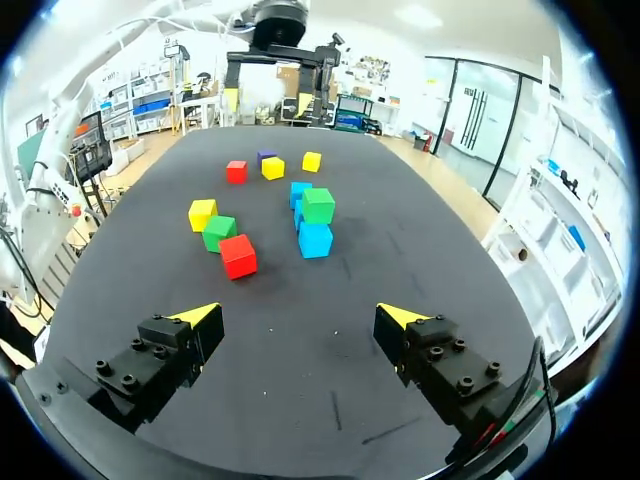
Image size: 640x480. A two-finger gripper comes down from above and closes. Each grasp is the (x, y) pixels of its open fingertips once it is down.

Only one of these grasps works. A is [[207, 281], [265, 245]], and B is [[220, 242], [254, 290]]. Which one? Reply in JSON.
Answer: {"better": "A", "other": "blocked"}

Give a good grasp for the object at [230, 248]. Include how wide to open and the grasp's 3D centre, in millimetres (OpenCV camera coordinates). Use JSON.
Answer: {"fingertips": [[214, 270], [260, 254]], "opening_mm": 53, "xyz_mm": [-71, 32, 211]}

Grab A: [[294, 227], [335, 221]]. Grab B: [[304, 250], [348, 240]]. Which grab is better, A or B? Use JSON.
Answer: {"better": "A", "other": "misses"}

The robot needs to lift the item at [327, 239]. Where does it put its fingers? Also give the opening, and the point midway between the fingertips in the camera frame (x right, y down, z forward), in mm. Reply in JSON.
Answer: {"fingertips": [[290, 224], [338, 222]], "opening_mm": 56, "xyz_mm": [10, -10, 240]}

